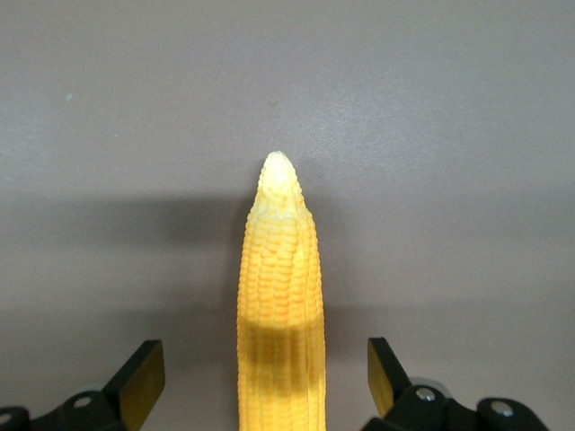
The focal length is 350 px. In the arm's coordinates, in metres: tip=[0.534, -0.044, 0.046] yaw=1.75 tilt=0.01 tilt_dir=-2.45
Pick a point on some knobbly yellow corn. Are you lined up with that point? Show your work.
Knobbly yellow corn: pixel (280, 301)
Going straight down, the gripper lands at: (267, 340)
Gap right in the picture ≈ 0.007 m
Gap up in the picture ≈ 0.019 m
Picture right, in the arm's axes = (cos(yaw), sin(yaw)) = (cos(1.75), sin(1.75)) = (-0.178, 0.984)
Picture up, in the arm's axes = (-sin(yaw), cos(yaw)) = (-0.984, -0.178)
Move = gap right × picture right + gap up × picture up = 0.007 × (-0.178, 0.984) + 0.019 × (-0.984, -0.178) = (-0.020, 0.004) m
Goal = tip + move = (0.534, -0.044) + (-0.020, 0.004) = (0.514, -0.040) m
Length of the move = √((-0.020)² + 0.004²) = 0.02040 m
Lined up (within 0.02 m)? 0.02040 ≥ 0.02, so no
